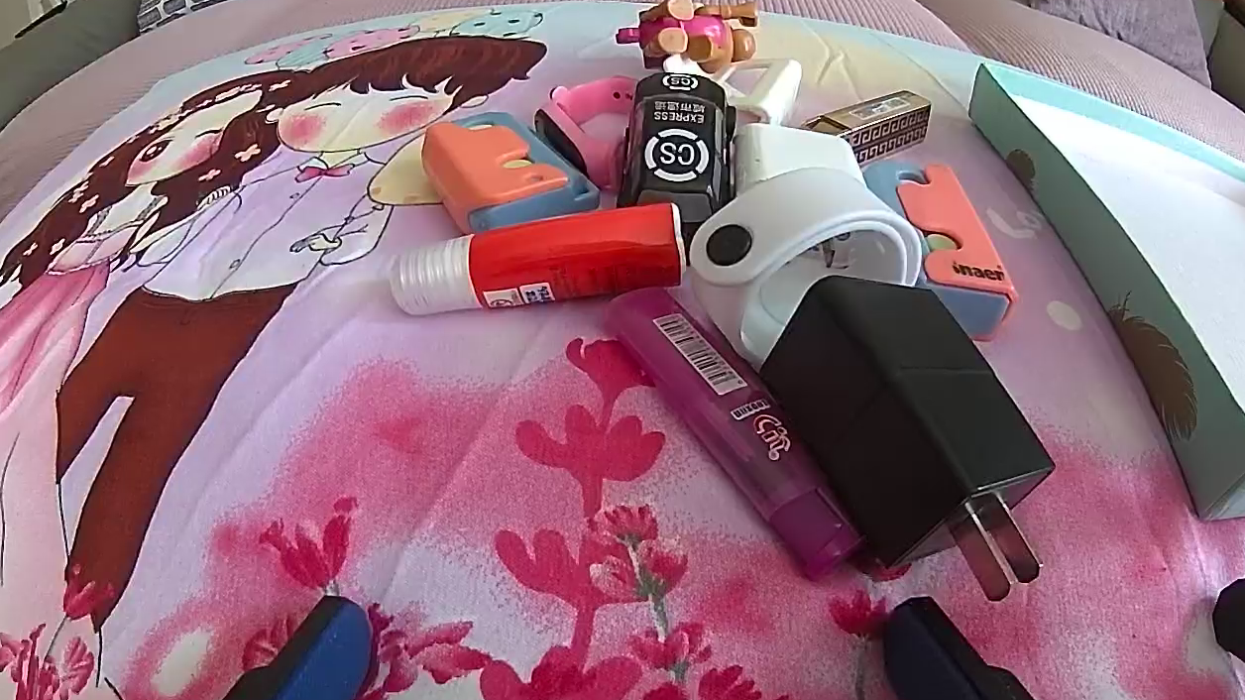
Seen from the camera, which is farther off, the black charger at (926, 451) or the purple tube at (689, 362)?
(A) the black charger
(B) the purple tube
B
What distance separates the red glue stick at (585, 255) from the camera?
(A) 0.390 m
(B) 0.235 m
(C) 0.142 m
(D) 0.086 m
C
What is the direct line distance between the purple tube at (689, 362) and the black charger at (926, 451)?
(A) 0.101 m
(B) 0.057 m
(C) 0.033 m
B
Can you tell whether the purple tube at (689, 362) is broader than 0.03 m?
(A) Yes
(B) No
B
